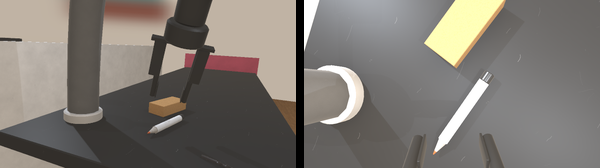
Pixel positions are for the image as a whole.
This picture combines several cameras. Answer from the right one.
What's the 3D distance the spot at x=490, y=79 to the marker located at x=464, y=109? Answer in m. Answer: about 0.053 m
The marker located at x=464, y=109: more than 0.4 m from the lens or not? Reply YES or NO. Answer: NO
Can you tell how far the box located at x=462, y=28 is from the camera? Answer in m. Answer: about 0.197 m
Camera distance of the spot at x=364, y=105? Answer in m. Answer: about 0.248 m
